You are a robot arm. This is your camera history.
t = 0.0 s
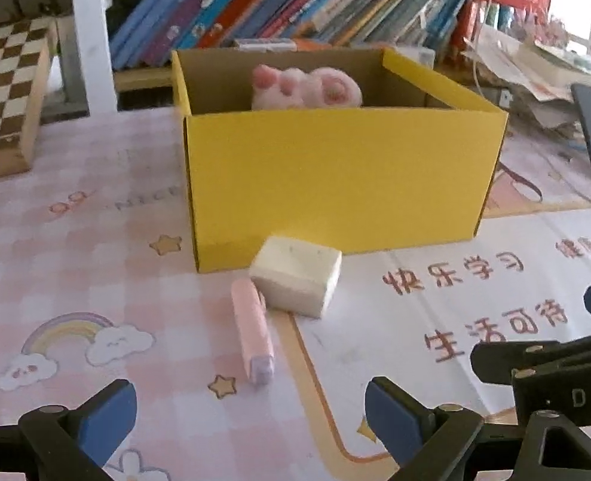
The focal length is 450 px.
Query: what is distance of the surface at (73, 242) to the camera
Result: 0.338 m.
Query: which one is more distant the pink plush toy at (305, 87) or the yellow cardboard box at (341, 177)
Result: The pink plush toy.
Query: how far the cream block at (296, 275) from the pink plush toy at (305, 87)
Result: 0.209 m.
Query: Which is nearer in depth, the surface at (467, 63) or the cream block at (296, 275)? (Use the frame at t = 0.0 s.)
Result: The cream block at (296, 275).
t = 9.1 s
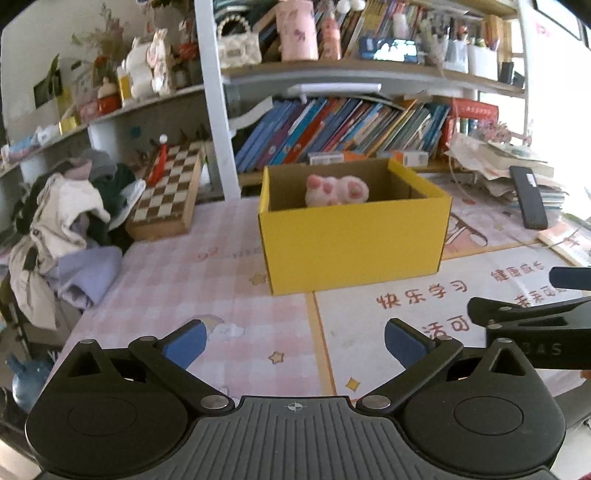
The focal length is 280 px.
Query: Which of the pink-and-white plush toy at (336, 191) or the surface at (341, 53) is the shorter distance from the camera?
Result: The pink-and-white plush toy at (336, 191).
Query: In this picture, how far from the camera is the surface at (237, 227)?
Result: 0.542 m.
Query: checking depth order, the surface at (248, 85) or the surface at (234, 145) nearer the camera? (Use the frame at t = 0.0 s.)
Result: The surface at (234, 145).
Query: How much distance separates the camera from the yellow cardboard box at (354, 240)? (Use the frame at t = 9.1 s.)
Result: 0.321 m.
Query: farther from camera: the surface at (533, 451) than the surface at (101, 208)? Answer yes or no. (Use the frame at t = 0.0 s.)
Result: No.
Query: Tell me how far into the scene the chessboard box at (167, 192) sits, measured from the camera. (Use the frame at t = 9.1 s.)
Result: 0.553 m.
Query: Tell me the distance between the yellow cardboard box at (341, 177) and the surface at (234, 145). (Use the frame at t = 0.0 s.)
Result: 0.077 m.
